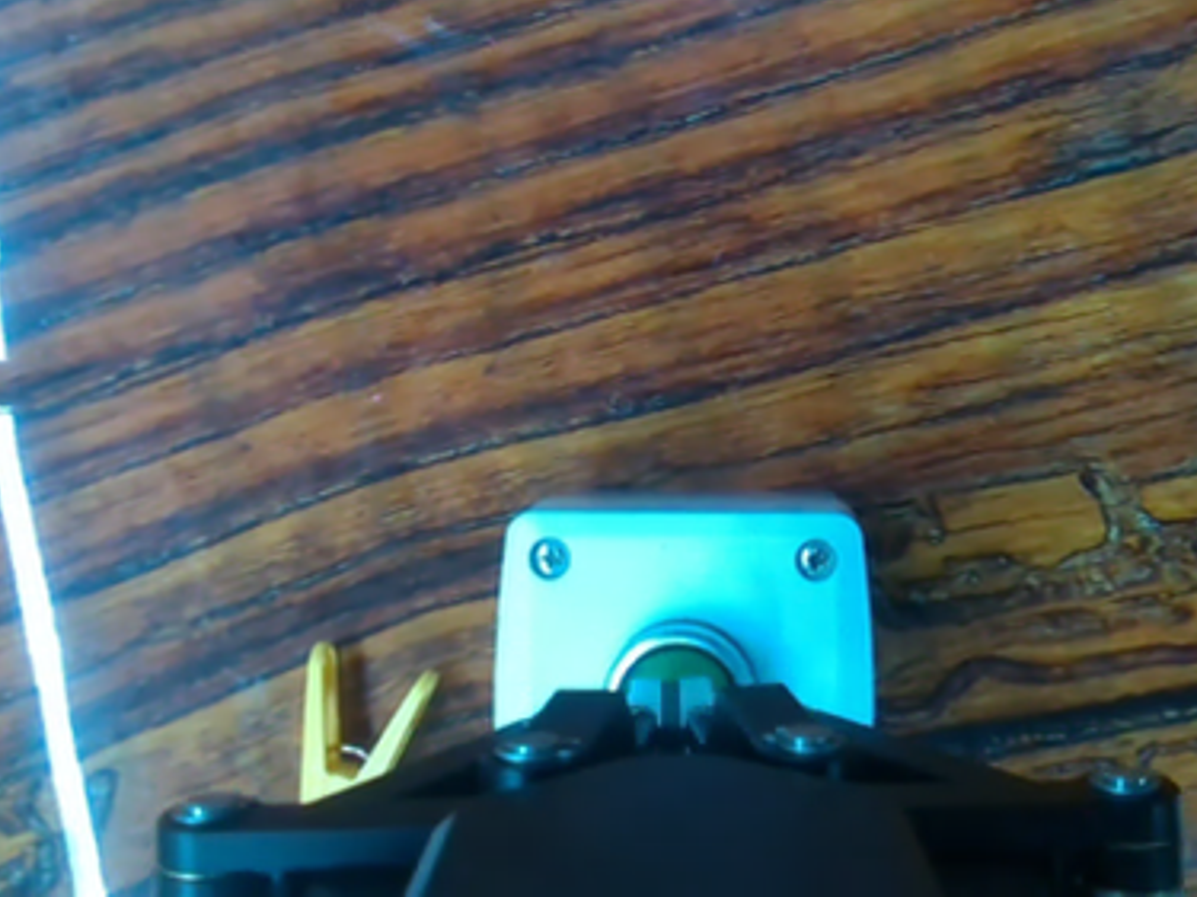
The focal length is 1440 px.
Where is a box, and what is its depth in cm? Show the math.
Position in the image: (687, 611)
Edges: (495, 611), (868, 608)
Apparent span = sqrt((868 - 495)^2 + (611 - 608)^2) = 373 px
Real span ≈ 7.3 cm
Depth = focal length * real span / apparent span = 1440 * 7.3 / 373 = 28.2 cm
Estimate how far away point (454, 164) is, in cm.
36.6
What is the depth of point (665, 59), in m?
0.365
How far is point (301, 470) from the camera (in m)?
0.363
